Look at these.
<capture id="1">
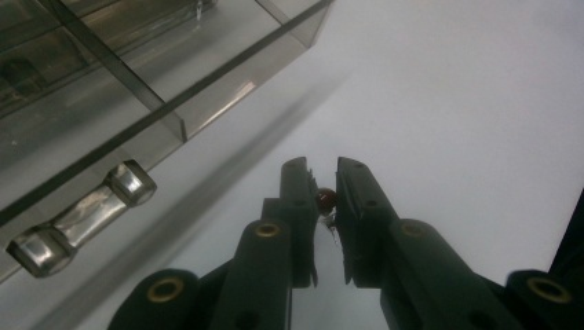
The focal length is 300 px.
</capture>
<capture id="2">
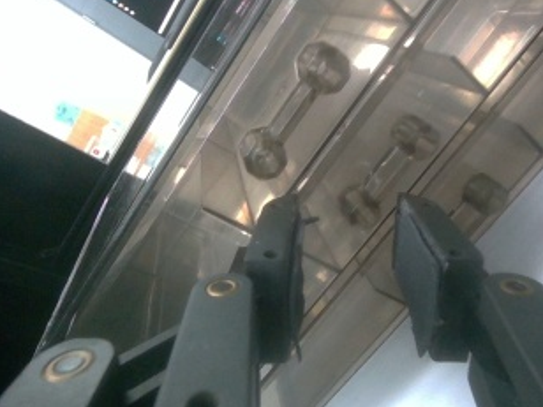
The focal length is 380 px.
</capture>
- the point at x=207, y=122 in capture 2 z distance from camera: 3.8in
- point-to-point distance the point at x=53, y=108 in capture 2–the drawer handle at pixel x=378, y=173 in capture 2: 115.9in
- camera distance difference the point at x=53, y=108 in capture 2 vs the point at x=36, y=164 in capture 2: 60.9in
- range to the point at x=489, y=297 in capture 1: 2.0in
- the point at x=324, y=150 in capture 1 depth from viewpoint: 6.1in
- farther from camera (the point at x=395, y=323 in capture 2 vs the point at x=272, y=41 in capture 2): The point at x=395, y=323 in capture 2
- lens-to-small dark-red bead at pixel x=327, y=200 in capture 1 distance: 3.7in
